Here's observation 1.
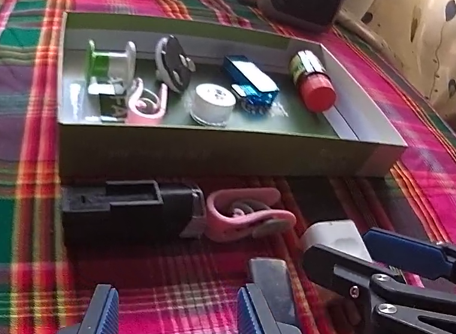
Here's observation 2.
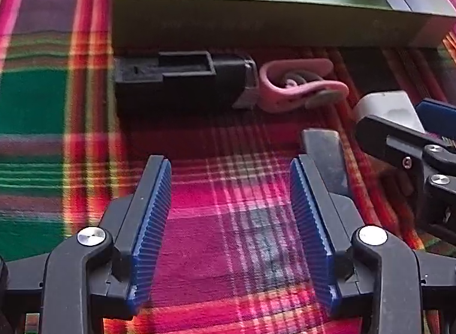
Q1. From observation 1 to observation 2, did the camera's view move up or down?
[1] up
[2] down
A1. [2]

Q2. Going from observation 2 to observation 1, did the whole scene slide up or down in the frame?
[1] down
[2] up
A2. [1]

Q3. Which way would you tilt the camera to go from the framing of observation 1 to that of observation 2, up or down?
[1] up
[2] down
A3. [2]

